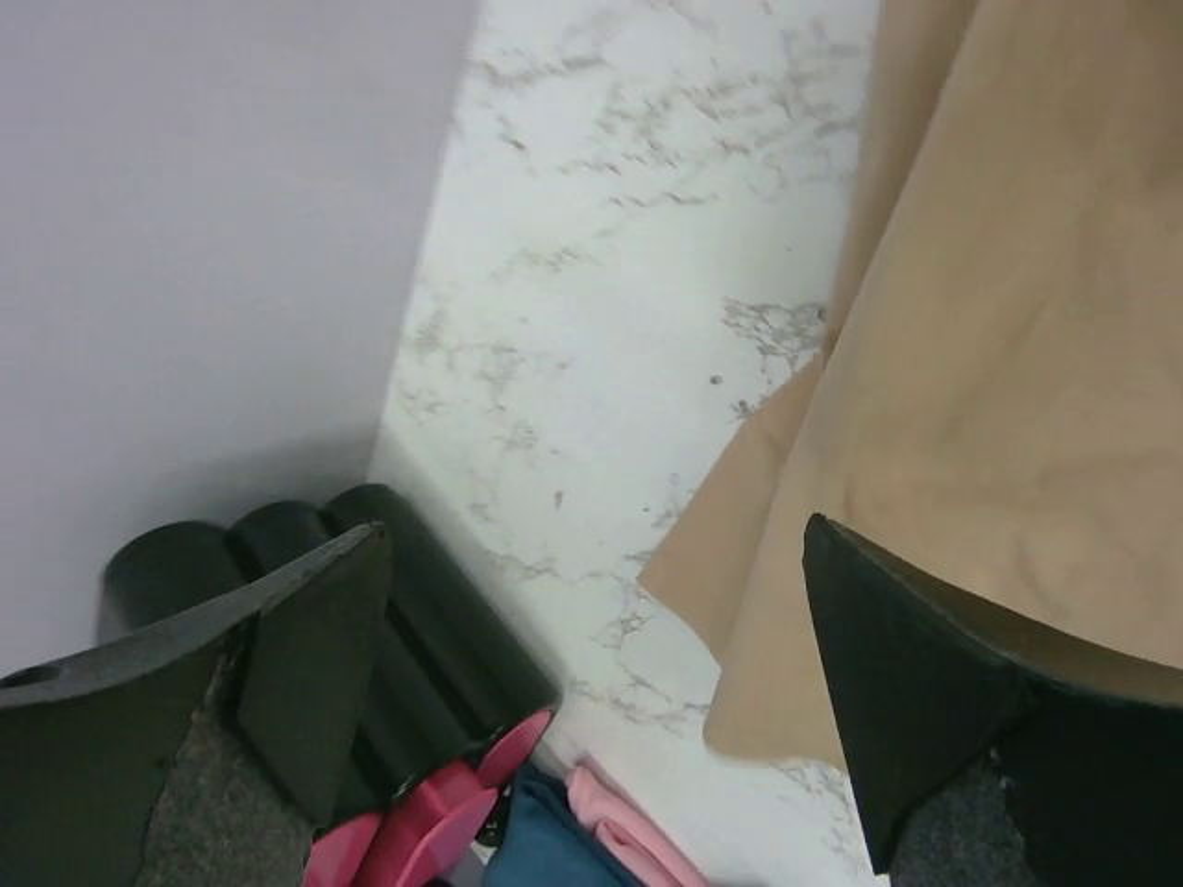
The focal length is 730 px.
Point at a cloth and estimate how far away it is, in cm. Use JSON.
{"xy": [605, 814], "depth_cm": 40.7}
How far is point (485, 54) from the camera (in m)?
0.405
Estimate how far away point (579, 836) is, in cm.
40.5
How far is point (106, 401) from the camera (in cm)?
37.1
